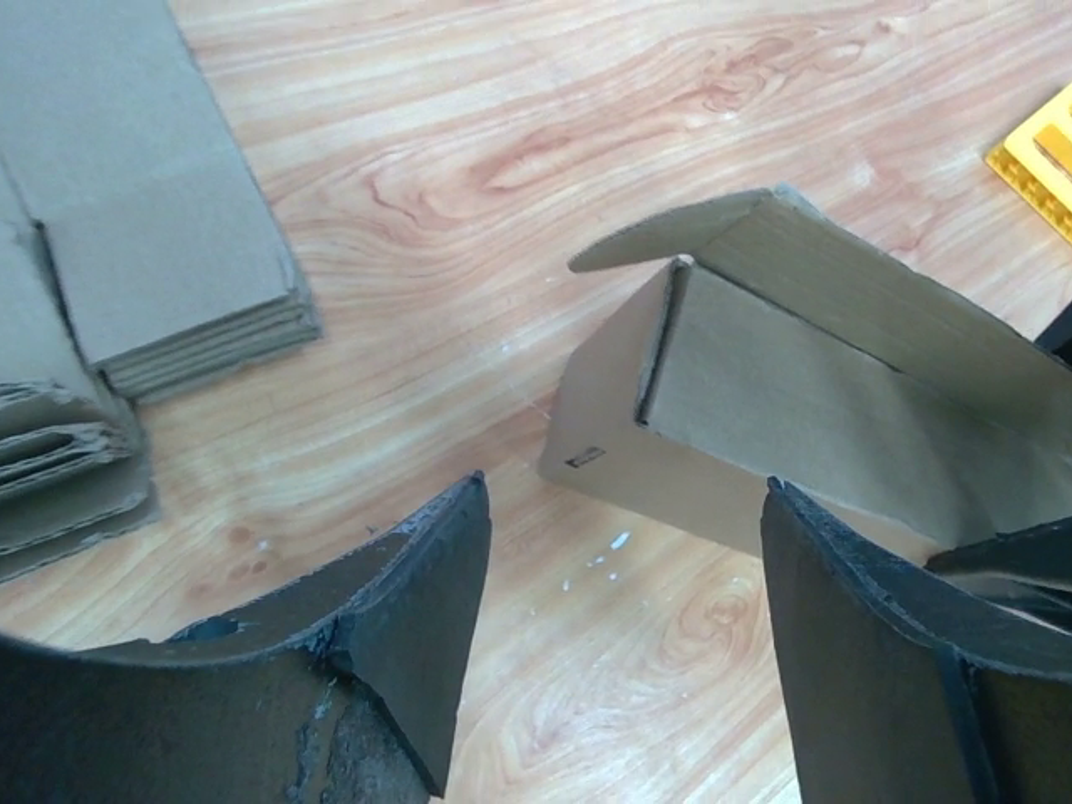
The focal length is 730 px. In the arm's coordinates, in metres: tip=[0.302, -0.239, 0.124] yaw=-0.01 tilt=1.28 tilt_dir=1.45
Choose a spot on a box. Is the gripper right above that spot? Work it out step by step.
Box: at (794, 364)
Where the gripper would land: (505, 569)
Offset right in the image ≈ 0.056 m
Offset up in the image ≈ 0.046 m
Image right, in the arm's axes = (cos(yaw), sin(yaw)) = (cos(-0.01), sin(-0.01)) = (1.000, -0.010)
Image up, in the arm's axes = (-sin(yaw), cos(yaw)) = (0.010, 1.000)
Move = offset right × image right + offset up × image up = 0.056 × (1.000, -0.010) + 0.046 × (0.010, 1.000) = (0.056, 0.045) m
Target = tip + move = (0.302, -0.239) + (0.056, 0.045) = (0.358, -0.194) m
Distance to move = √(0.056² + 0.045²) = 0.072 m
Lined up (within 0.02 m)? 0.072 ≥ 0.02, so no
